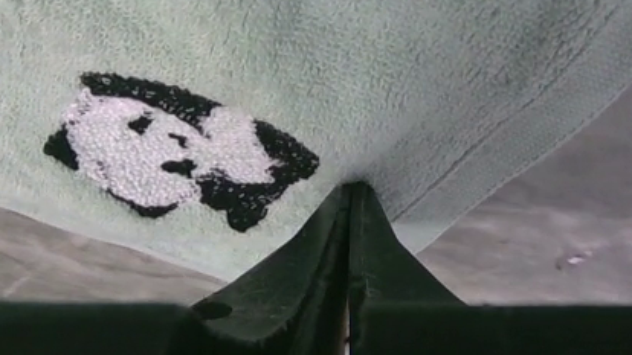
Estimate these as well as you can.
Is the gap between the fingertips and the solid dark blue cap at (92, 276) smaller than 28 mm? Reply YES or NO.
No solid dark blue cap in view, so I can't say.
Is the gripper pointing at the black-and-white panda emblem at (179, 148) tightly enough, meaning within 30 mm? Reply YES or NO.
NO.
